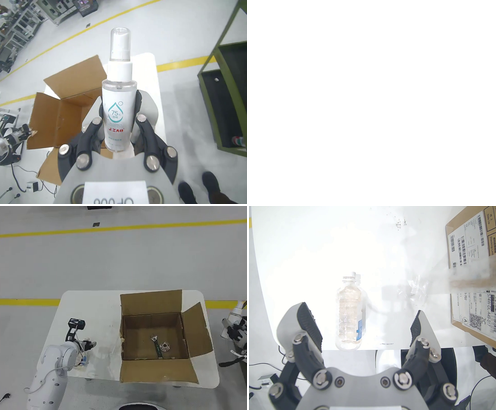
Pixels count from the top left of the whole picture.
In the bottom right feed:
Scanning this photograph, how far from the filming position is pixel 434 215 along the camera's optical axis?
9.48 inches

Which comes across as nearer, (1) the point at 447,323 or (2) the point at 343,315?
(2) the point at 343,315

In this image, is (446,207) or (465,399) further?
(465,399)

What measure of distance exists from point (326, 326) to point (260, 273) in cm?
25.5

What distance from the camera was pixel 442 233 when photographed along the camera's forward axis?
248mm

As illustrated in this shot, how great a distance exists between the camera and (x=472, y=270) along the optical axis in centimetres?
19.5

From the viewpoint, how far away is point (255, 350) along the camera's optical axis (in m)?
0.993

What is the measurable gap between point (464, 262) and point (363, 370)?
43.44 inches

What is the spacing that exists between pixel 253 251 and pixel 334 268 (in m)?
1.291

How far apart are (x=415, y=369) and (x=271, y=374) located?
164.3 cm

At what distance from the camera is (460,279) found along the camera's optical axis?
23.6 cm

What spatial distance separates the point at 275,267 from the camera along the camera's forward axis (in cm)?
27.0

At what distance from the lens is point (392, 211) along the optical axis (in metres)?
0.242

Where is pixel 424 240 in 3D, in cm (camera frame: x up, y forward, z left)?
(15.8, 25.4, -12.3)

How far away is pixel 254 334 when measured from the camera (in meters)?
0.968

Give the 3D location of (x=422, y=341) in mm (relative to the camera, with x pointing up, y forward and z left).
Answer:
(-27, 90, -41)

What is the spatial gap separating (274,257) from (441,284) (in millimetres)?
452

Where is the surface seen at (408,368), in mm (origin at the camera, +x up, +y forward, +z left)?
(-39, 71, -23)

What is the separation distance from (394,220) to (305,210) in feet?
0.744

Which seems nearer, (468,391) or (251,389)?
(468,391)

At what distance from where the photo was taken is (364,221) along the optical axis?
247 mm

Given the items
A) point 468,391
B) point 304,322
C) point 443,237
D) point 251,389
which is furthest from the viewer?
point 251,389

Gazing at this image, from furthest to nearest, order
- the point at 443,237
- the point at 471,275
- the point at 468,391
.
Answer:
1. the point at 468,391
2. the point at 443,237
3. the point at 471,275
